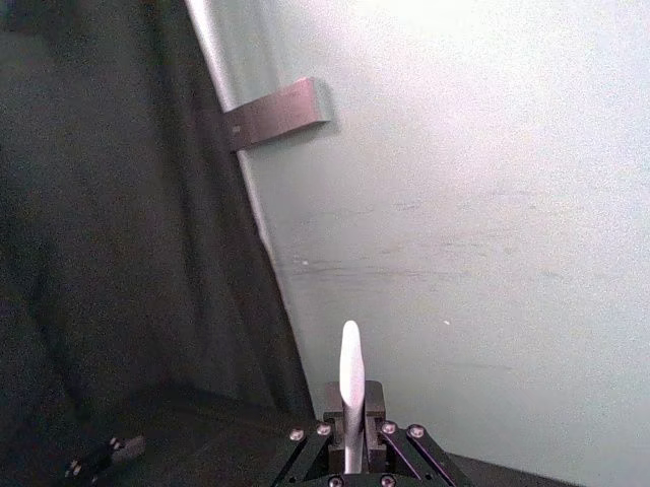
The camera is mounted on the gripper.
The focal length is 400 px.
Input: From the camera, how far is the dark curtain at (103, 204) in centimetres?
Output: 82.1
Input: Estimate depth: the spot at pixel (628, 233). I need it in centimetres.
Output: 58.5
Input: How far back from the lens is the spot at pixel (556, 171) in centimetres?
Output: 61.3
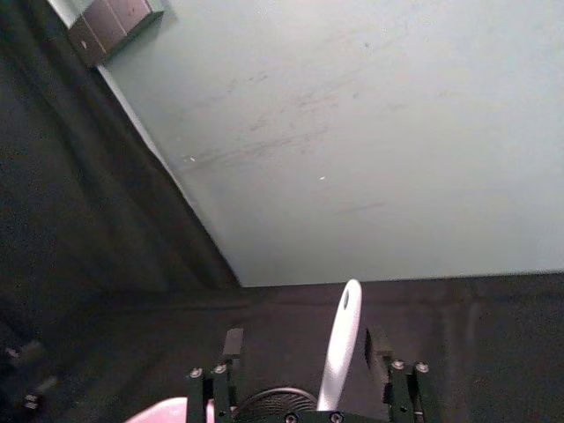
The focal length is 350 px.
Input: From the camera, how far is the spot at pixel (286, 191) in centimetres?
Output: 81.4
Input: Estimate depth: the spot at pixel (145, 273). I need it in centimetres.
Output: 95.2
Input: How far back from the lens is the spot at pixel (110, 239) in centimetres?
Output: 89.8
